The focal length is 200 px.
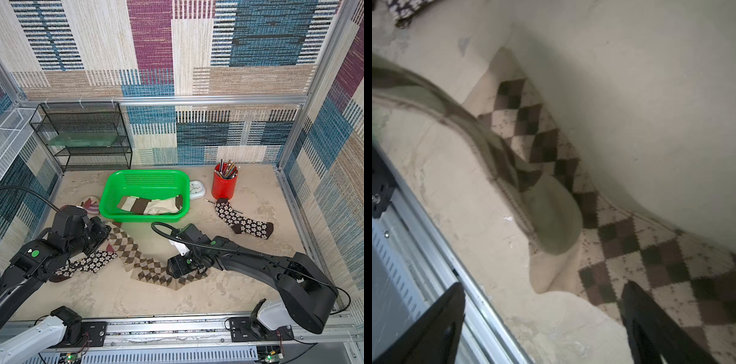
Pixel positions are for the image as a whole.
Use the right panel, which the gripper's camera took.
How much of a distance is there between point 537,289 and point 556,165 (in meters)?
0.101

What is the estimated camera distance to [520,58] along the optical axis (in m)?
0.175

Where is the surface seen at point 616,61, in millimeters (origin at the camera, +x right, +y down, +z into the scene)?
(42, -77, 143)

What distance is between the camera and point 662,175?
0.136m

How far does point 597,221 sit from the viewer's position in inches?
6.03

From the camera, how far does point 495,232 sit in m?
0.200

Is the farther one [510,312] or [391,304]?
[391,304]

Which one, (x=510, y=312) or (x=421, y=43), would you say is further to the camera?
(x=421, y=43)

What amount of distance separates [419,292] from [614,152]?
0.939 ft

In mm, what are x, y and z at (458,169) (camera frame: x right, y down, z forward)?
(-104, -13, 217)

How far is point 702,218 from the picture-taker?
129 mm

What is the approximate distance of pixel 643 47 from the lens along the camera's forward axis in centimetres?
13.6

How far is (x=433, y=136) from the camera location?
0.761ft

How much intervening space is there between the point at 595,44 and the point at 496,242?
0.179m

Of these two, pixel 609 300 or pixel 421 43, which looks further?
pixel 421 43

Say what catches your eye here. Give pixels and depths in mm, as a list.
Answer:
- flat argyle sock (649, 251): 142 mm

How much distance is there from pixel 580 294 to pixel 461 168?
0.162m

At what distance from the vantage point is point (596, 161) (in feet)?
0.504
